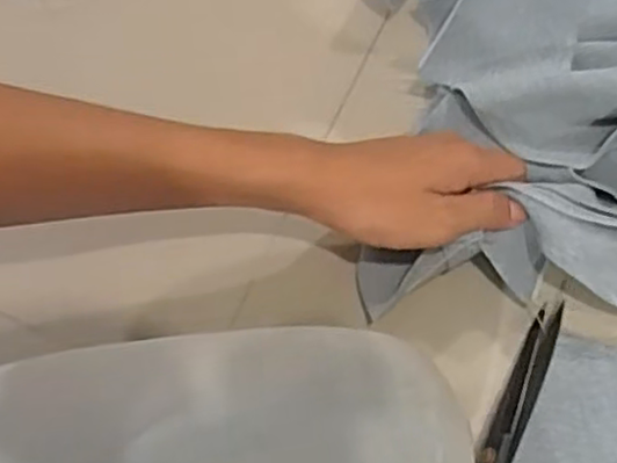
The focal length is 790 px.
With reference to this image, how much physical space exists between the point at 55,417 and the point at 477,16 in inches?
12.65

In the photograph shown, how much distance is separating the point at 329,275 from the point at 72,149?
0.181 metres

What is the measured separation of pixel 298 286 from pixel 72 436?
0.595 feet

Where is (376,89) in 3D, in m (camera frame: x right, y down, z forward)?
(0.047, -0.098, 0.541)

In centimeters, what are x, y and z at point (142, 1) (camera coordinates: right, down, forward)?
(-12.0, -17.0, 59.7)

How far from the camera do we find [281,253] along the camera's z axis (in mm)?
522

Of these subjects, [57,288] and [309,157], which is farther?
[57,288]

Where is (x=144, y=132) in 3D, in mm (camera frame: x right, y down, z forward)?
(-81, -51, 418)

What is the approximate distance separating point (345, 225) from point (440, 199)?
0.052 metres

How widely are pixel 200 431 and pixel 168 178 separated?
0.126 meters

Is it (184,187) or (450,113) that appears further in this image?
(450,113)

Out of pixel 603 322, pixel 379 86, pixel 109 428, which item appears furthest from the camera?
pixel 379 86

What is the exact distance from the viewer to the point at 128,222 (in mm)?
543

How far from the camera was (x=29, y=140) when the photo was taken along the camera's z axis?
0.404m

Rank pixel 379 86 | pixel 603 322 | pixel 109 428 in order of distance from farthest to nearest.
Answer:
1. pixel 379 86
2. pixel 603 322
3. pixel 109 428

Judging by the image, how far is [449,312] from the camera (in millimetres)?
488

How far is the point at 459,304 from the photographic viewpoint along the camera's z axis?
19.22 inches

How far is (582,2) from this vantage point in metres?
0.496

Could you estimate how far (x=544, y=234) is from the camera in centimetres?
43.7

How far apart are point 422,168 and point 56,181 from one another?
0.181 metres

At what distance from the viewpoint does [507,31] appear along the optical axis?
0.500 m

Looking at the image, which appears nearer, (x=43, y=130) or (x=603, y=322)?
(x=43, y=130)

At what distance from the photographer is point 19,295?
550 millimetres
